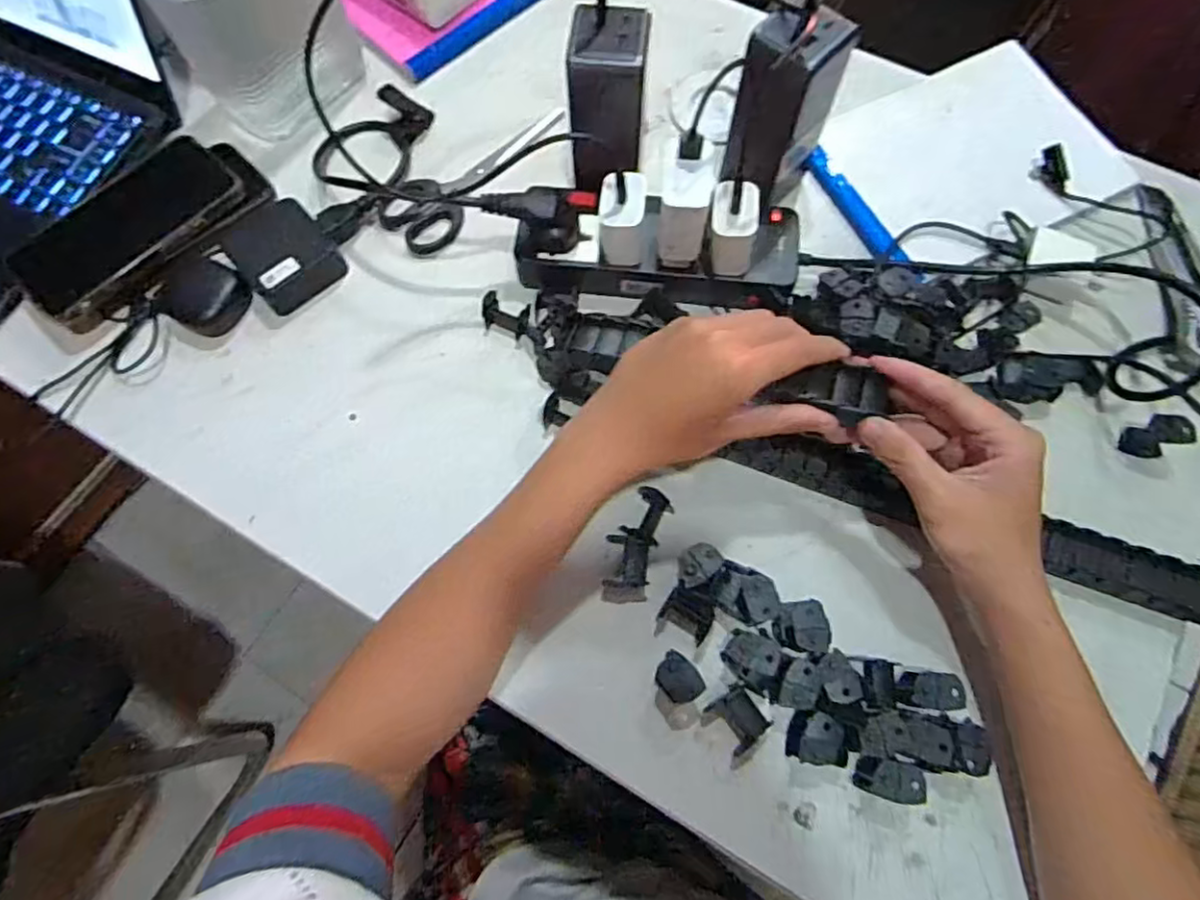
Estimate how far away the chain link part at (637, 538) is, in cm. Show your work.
Opposite edges: (650, 486), (613, 603)
Physical size ≈ 7.6 cm
Size in pixels = sqrt((650 - 613)^2 + (603 - 486)^2) = 123 px
Focal length ≈ 660 px
Distance = focal length * physical size / size in pixels = 660 * 7.6 / 123 = 40.8 cm
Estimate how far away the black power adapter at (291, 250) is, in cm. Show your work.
Opposite edges: (248, 213), (317, 296)
Physical size ≈ 7.8 cm
Size in pixels = sqrt((317 - 248)^2 + (296 - 213)^2) = 108 px
Distance = focal length * physical size / size in pixels = 660 * 7.8 / 108 = 47.7 cm
